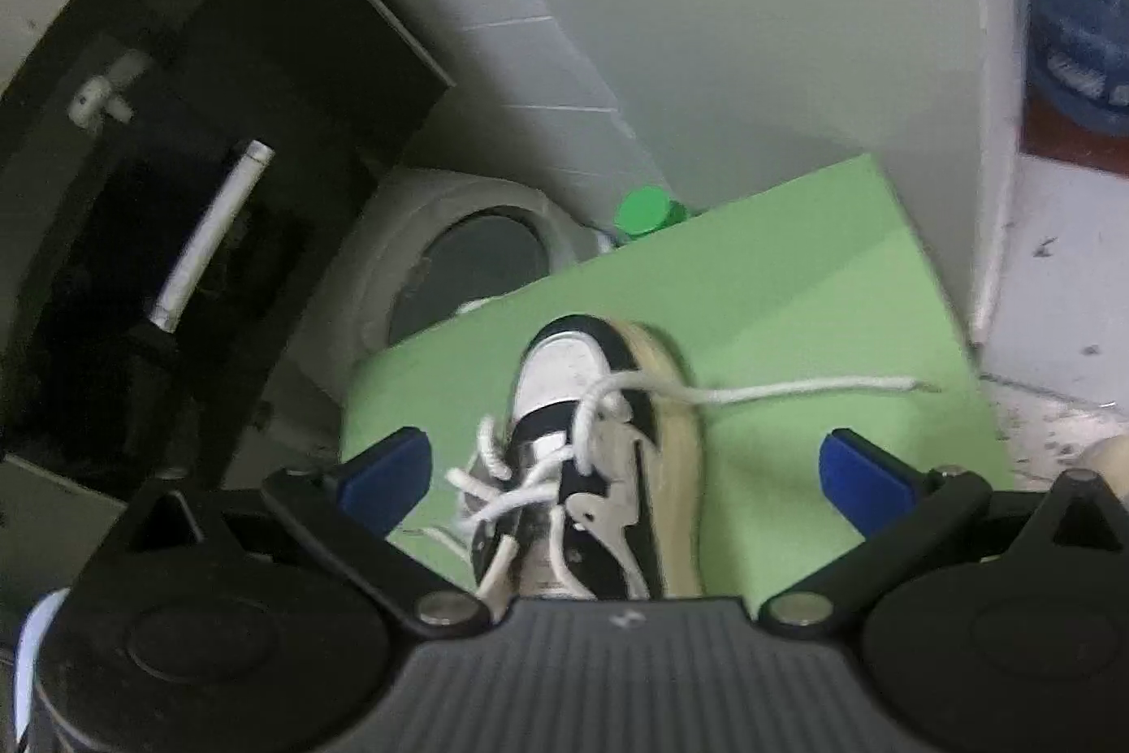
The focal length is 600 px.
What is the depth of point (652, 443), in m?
0.273
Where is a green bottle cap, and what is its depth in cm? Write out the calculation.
Position in the image: (647, 209)
Opposite edges: (615, 222), (674, 199)
Size in pixels = √((674 - 615)² + (222 - 199)²) = 63 px
Physical size ≈ 5.1 cm
Depth = focal length × physical size / size in pixels = 600 × 5.1 / 63 = 48.6 cm
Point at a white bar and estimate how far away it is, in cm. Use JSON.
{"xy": [236, 187], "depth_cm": 33.7}
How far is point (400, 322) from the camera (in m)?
0.523
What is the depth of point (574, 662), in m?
0.046
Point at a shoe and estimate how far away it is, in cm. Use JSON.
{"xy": [611, 531], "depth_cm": 21.7}
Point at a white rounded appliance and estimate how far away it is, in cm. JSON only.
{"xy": [435, 242], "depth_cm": 53.7}
